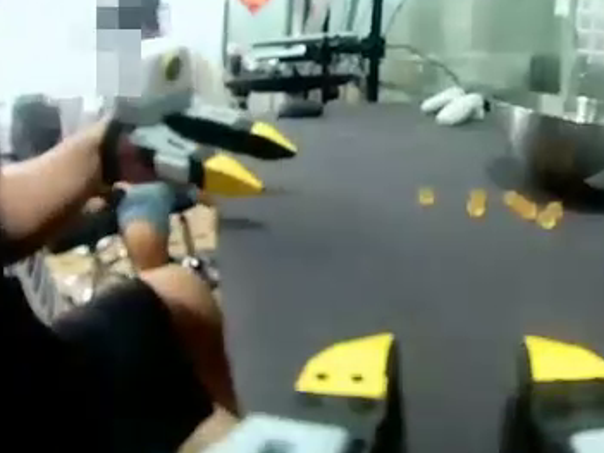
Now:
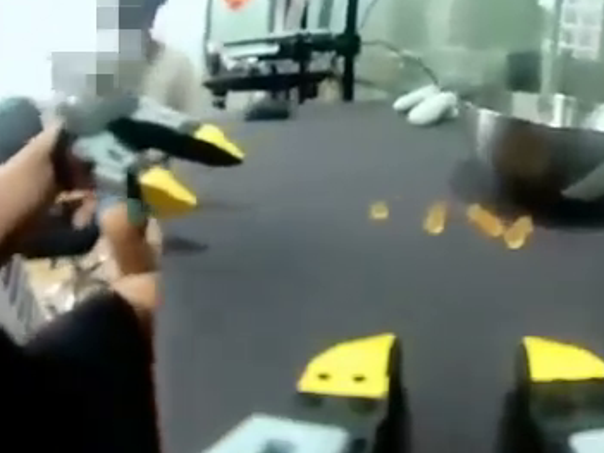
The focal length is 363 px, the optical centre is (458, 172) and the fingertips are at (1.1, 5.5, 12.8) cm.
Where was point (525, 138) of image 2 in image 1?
[554, 132]
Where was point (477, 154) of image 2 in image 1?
[512, 145]
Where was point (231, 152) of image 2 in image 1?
[285, 146]
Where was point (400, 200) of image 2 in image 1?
[442, 188]
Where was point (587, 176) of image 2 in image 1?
out of view
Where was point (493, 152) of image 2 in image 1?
[526, 144]
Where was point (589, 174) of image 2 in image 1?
out of view
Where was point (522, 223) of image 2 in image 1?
[553, 208]
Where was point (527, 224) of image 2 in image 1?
[557, 209]
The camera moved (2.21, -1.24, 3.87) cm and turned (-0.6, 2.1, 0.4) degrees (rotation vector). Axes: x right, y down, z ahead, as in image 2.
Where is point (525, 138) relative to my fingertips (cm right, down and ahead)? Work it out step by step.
In image 1: (554, 132)
Lens distortion: too large to triangulate
Depth ~ 26.9 cm
Right of the camera = (x - centre x) * depth / focal length = (525 - 458) * 26.9 / 363 = 5.0 cm
Down from the camera = (y - centre y) * depth / focal length = (138 - 172) * 26.9 / 363 = -2.5 cm
From the fingertips = (right, down, depth) - fingertips = (5.0, -2.5, 26.9) - (1.1, 5.5, 12.8) = (3.9, -8.0, 14.1) cm
Between the fingers? no
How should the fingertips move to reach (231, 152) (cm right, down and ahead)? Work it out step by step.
In image 1: (285, 146)
Lens distortion: too large to triangulate
Depth ~ 26.3 cm
Right of the camera ~ -19.3 cm
Down from the camera ~ -1.7 cm
From the fingertips = (right, down, depth) - fingertips = (-19.3, -1.7, 26.3) - (1.1, 5.5, 12.8) = (-20.4, -7.2, 13.5) cm
Between the fingers? no
